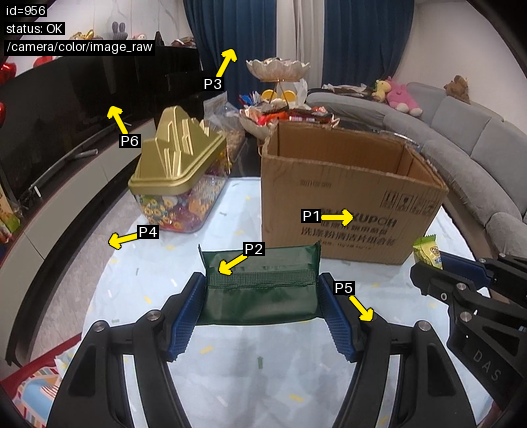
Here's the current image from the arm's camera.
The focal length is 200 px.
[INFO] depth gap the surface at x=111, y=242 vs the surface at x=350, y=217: 64.5 cm
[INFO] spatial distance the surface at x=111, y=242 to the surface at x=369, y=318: 116.4 cm
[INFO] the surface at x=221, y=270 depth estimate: 11.4 cm
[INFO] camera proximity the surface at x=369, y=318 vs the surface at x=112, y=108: The surface at x=369, y=318
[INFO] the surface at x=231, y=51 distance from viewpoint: 178.1 cm
